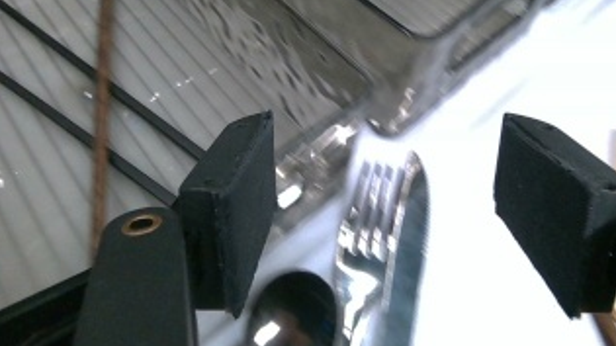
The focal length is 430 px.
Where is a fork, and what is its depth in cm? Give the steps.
Pixel: (372, 223)
Opposite edges: (338, 242), (393, 255)
Span in pixels = sqrt((393 - 338)**2 + (255 - 242)**2) = 57 px
Physical span ~ 2.6 cm
Depth = focal length * physical span / span in pixels = 430 * 2.6 / 57 = 19.6 cm
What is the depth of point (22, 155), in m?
0.20
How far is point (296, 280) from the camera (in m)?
0.17
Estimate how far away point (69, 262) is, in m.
0.18
